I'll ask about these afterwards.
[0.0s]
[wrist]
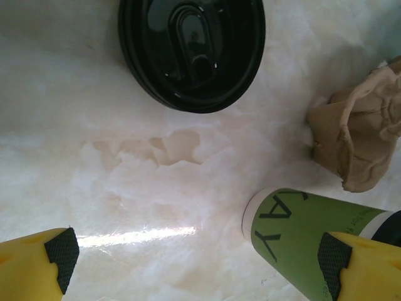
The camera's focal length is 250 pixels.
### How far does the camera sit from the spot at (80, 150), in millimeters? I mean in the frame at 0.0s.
150 millimetres

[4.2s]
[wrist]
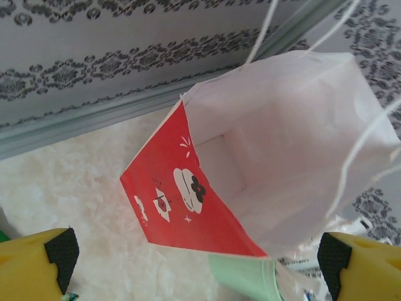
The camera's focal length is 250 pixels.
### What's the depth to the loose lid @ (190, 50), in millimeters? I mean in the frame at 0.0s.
150 millimetres

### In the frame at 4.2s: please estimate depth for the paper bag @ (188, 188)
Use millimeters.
192 millimetres

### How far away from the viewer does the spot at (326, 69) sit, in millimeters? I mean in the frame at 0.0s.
243 millimetres

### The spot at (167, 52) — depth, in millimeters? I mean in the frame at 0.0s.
147 millimetres

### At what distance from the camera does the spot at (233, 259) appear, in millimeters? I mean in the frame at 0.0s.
229 millimetres

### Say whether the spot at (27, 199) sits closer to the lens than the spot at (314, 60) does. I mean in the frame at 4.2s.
no

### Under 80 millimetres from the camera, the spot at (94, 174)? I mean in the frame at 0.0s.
no

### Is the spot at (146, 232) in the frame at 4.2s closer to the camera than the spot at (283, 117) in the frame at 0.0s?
no

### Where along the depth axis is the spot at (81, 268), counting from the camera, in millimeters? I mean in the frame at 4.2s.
328 millimetres

